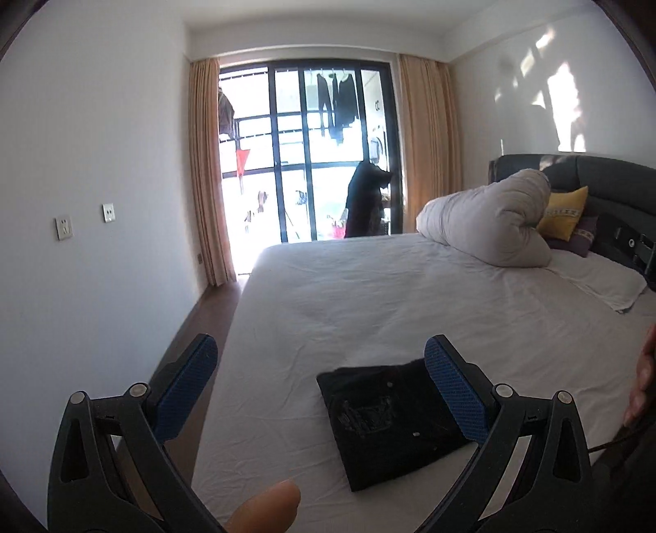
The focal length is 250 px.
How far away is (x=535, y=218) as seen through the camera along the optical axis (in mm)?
932

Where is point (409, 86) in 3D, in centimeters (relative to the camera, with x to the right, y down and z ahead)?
(101.3, -211.2, 232.9)

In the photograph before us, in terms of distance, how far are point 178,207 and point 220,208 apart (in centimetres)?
53.7

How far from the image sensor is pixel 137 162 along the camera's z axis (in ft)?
4.001

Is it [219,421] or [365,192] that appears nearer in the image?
[219,421]

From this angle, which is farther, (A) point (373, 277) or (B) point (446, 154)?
(B) point (446, 154)

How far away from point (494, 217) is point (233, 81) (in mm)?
2923

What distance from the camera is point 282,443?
0.345 metres

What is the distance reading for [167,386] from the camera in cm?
6.9

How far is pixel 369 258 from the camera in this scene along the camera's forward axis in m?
1.317

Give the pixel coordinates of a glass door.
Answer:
[312, 160]

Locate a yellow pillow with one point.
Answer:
(564, 213)

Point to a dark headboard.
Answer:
(615, 193)

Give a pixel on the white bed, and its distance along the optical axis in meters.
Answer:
(369, 295), 0.887 meters

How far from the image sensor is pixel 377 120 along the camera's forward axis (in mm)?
2702

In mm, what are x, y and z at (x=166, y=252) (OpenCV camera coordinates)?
(-1173, -99, 1650)

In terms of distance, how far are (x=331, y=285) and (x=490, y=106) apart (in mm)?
2749

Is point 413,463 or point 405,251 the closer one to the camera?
point 413,463

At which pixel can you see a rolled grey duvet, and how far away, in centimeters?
(488,222), 103.1 centimeters

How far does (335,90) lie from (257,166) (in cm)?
130.1

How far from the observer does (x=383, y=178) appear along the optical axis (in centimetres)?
232.8

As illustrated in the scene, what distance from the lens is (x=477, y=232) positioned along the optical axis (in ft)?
3.630
